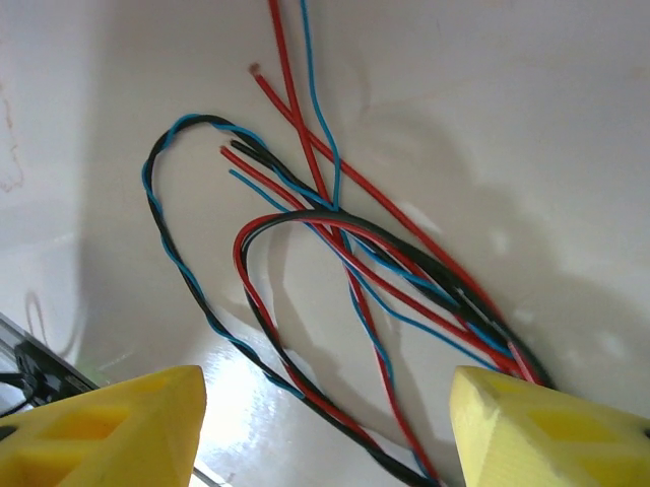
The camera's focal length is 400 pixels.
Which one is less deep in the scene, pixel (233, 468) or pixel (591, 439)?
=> Pixel (591, 439).
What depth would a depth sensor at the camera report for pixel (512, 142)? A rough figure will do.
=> 122mm.
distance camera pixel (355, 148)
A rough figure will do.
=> 148mm.
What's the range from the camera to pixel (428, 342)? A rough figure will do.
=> 157mm.
